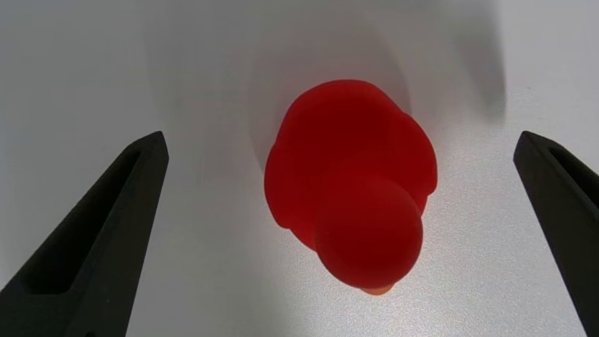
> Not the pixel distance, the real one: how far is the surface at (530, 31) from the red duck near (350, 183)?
7.8 centimetres
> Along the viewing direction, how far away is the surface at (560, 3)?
13.4 centimetres
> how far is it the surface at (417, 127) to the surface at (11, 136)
12.0 centimetres
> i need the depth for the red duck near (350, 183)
10.7 centimetres
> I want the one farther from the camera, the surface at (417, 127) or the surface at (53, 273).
the surface at (417, 127)
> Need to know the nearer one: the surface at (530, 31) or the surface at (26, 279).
the surface at (26, 279)
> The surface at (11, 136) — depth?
14.1 centimetres
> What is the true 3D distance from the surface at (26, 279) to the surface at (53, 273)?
0.5 centimetres
